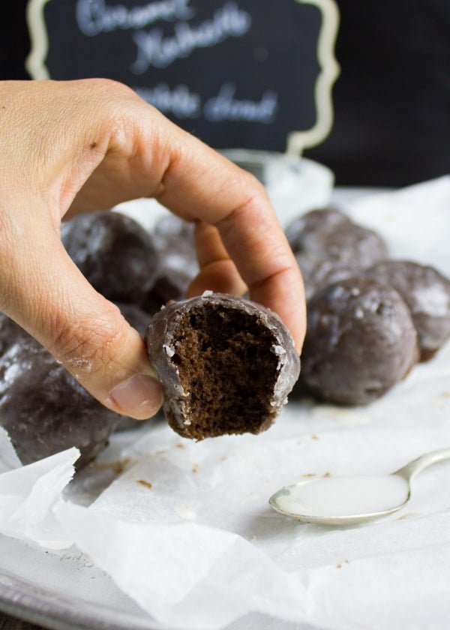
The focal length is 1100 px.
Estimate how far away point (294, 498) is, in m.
0.296
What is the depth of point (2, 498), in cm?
28.2
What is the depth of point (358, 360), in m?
0.344
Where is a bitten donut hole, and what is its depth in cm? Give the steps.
Pixel: (225, 370)
Endpoints: (214, 309), (234, 432)
Size in the image = sqrt((234 - 214)^2 + (432 - 309)^2) = 125 px
Real size ≈ 3.3 cm
Distance = focal length * real size / size in the image = 1100 * 3.3 / 125 = 29.0 cm
